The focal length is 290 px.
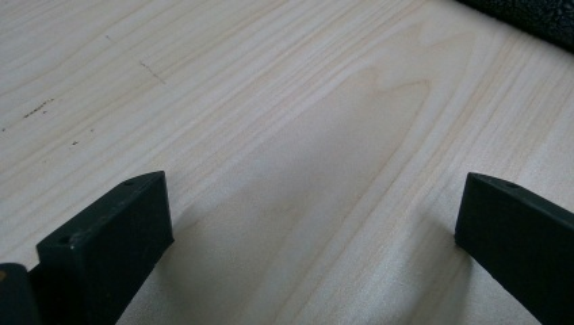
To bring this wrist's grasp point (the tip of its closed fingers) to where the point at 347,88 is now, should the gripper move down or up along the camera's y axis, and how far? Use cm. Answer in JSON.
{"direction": "up", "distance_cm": 3.8}

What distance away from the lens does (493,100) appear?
4.81 inches

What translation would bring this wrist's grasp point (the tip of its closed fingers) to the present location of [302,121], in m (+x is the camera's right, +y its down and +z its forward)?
(-0.004, -0.023, 0.005)

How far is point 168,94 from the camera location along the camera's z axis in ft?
0.404

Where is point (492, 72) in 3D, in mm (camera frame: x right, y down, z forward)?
(92, -40, 129)

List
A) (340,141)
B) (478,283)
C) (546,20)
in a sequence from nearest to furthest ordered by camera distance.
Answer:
(478,283) < (340,141) < (546,20)

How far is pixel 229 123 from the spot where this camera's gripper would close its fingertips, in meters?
0.040

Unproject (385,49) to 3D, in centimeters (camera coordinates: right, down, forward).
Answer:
(4.6, -5.2, 13.5)

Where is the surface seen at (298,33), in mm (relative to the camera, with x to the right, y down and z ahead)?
(6, -62, 140)

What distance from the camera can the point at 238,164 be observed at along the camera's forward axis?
108mm

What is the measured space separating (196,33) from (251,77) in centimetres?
4.0

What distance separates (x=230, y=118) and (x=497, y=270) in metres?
0.098

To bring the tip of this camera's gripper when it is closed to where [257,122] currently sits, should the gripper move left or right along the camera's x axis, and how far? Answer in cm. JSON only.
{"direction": "left", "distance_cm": 2.2}

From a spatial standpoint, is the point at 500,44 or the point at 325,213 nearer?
the point at 325,213

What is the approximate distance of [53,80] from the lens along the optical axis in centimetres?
12.7

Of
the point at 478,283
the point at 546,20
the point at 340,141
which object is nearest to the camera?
the point at 478,283

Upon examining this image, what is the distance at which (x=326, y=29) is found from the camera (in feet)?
0.464

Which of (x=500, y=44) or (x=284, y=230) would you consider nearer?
(x=284, y=230)

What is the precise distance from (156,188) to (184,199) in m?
0.025

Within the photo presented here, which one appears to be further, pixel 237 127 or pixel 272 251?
pixel 237 127

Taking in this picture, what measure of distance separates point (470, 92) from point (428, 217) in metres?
0.062

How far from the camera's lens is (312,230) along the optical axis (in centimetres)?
9.7

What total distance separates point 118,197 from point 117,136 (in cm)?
5.6

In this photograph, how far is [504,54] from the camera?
0.440ft

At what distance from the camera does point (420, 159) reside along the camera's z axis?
109 millimetres

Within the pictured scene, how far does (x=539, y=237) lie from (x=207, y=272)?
0.085 m

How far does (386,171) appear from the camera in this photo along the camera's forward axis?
107 millimetres
